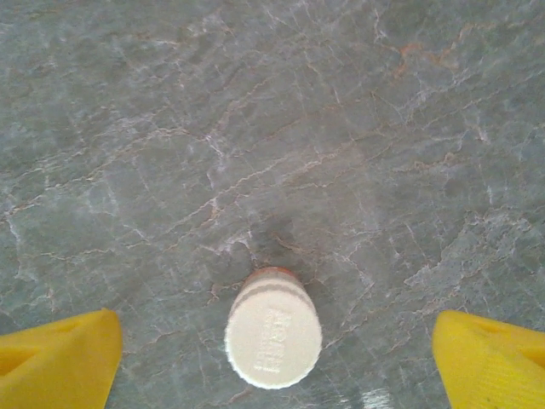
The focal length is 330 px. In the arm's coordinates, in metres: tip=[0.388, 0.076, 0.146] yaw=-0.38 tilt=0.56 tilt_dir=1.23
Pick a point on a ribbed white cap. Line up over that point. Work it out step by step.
Ribbed white cap: at (275, 341)
Where the gripper would land: (279, 296)
Offset right in the picture ≈ -0.002 m
Offset up in the picture ≈ -0.018 m
Picture right, in the arm's axes = (cos(yaw), sin(yaw)) = (cos(-0.38), sin(-0.38)) = (0.929, -0.371)
Picture up, in the arm's axes = (-sin(yaw), cos(yaw)) = (0.371, 0.929)
Move = offset right × picture right + offset up × picture up = -0.002 × (0.929, -0.371) + (-0.018) × (0.371, 0.929) = (-0.009, -0.016) m
New position = tip + move = (0.388, 0.076) + (-0.009, -0.016) = (0.379, 0.060) m
Distance to move = √((-0.009)² + (-0.016)²) = 0.018 m
Lined up before the move (within 0.02 m)? 0.018 < 0.02, so yes
